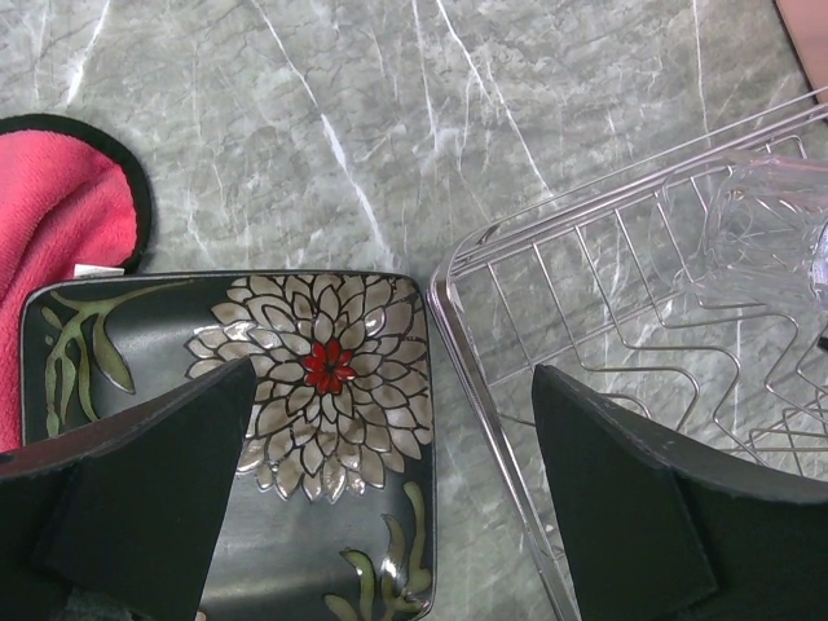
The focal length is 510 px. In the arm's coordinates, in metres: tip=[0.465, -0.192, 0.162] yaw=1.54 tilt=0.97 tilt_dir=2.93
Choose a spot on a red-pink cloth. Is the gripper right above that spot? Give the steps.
Red-pink cloth: at (66, 220)
Going straight down, the gripper lands at: (343, 360)
Gap right in the picture ≈ -0.136 m
Gap up in the picture ≈ 0.067 m
Picture right, in the arm's axes = (cos(yaw), sin(yaw)) = (cos(1.54), sin(1.54)) = (0.031, 1.000)
Picture up, in the arm's axes = (-sin(yaw), cos(yaw)) = (-1.000, 0.031)
Move = gap right · picture right + gap up · picture up = -0.136 · (0.031, 1.000) + 0.067 · (-1.000, 0.031) = (-0.071, -0.134) m
New position = tip + move = (0.465, -0.192) + (-0.071, -0.134) = (0.394, -0.326) m
Length of the move = √((-0.071)² + (-0.134)²) = 0.152 m
Lined up (within 0.02 m)? 0.152 ≥ 0.02, so no
